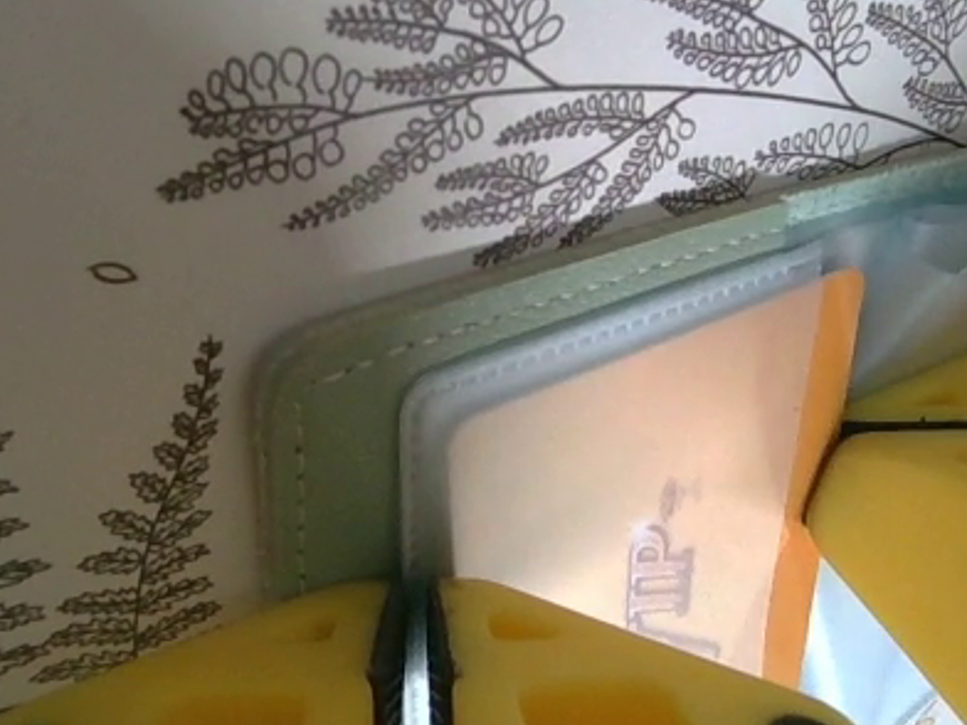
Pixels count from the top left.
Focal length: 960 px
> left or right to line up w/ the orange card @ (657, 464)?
Right
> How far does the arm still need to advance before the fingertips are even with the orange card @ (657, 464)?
1.2 cm
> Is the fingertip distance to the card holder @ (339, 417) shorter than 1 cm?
No
